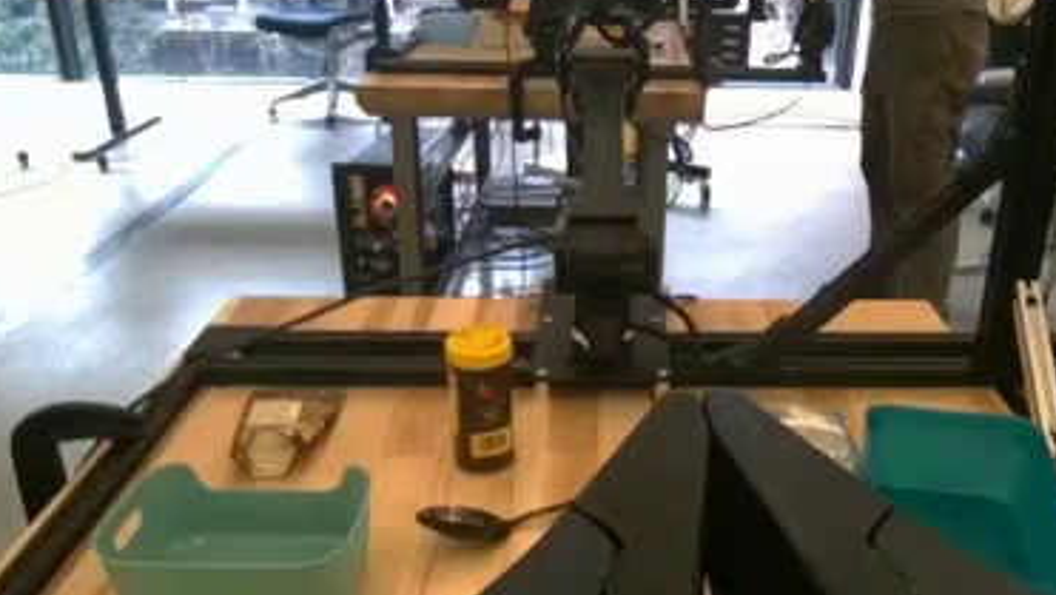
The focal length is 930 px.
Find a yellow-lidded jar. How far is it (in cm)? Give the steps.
Location: (479, 348)
Opposite edges: (479, 325), (479, 471)
Apparent span = 471 − 325 = 146 px
Physical span ≈ 11.4 cm
Depth = focal length × physical span / apparent span = 930 × 11.4 / 146 = 72.6 cm
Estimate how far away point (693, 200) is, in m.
3.61
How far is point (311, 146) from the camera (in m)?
4.31
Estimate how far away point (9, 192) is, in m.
3.72
